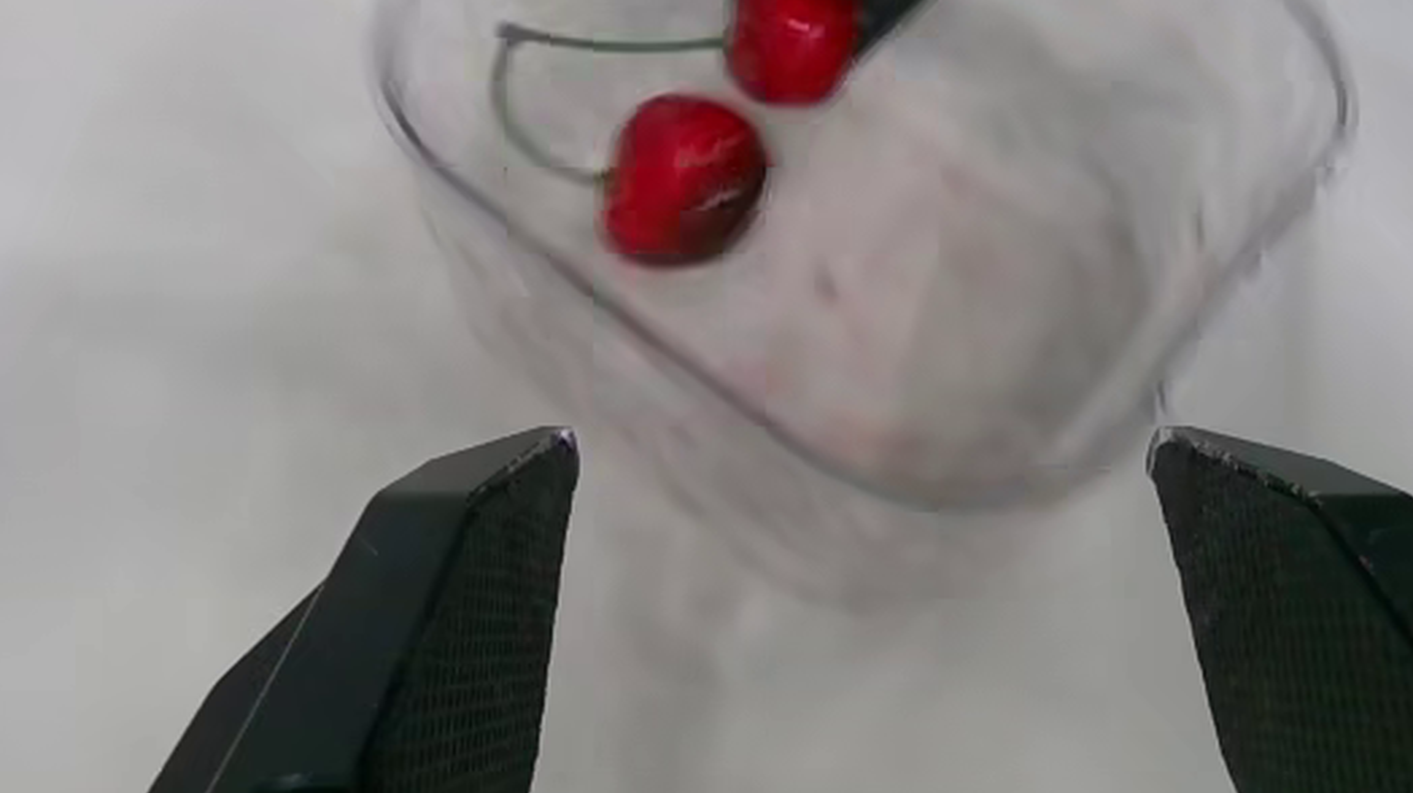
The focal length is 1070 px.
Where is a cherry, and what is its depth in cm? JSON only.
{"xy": [799, 12], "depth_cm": 17.8}
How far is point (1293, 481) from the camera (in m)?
0.080
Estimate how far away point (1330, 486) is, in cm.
7.8
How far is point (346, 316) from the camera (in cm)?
24.1
